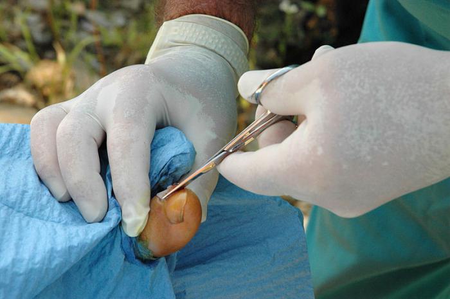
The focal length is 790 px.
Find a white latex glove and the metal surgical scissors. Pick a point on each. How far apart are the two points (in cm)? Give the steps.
White latex glove: pixel (135, 117), depth ≈ 45.2 cm
Metal surgical scissors: pixel (238, 137), depth ≈ 42.2 cm
Offset in the image plane ≈ 6.0 cm
Depth offset = 45.2 − 42.2 = 3.0 cm
Distance = √(offset in the image plane² + depth offset²) = √(6.0² + 3.0²) = 6.7 cm
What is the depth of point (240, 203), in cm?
51.9
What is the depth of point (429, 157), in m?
0.36
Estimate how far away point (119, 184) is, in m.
0.44
